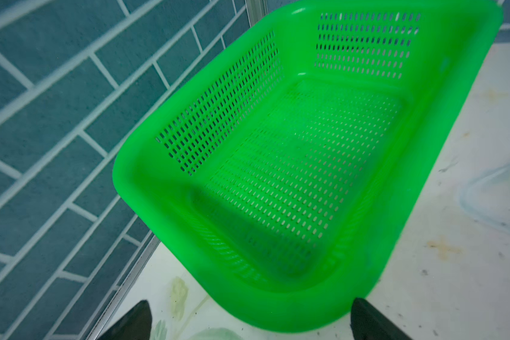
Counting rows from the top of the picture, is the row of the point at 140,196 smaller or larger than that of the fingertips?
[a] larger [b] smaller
[b]

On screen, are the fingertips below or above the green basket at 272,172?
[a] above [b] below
[b]

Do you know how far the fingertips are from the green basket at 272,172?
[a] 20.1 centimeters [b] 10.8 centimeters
[a]

